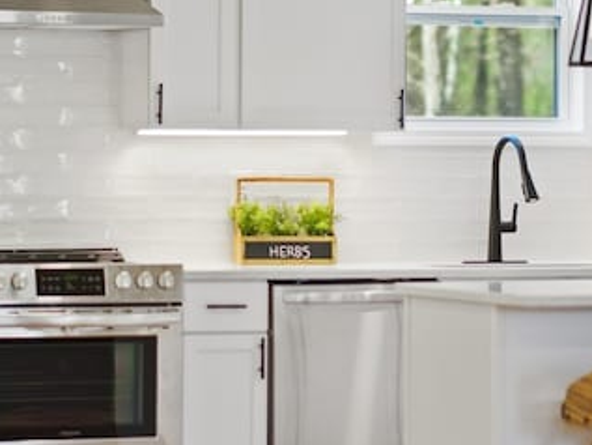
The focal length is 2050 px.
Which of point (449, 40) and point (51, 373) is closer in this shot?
point (51, 373)

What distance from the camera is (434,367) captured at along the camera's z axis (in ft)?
18.6

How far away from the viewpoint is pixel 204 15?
704 cm

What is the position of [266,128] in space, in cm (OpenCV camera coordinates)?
(-10, -33, 708)

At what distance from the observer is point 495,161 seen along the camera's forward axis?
24.2ft

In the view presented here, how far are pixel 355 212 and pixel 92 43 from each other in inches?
45.0

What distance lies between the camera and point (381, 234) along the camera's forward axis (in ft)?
24.7

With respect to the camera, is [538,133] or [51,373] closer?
[51,373]

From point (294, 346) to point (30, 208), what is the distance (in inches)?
42.6

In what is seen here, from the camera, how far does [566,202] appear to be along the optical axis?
7.75 m

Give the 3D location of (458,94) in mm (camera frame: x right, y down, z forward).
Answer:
(620, -488, 7792)

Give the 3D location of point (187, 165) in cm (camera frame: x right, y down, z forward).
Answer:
(-39, -20, 732)

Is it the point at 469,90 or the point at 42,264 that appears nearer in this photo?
the point at 42,264

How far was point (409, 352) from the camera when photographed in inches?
229

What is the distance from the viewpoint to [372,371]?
6909 mm

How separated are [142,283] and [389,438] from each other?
1017mm

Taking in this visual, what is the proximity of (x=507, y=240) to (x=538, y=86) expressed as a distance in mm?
649

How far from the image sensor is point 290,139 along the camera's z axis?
744cm

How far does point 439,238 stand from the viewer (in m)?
7.58

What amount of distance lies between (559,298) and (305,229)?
212 cm

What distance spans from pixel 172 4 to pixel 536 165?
1.61 meters
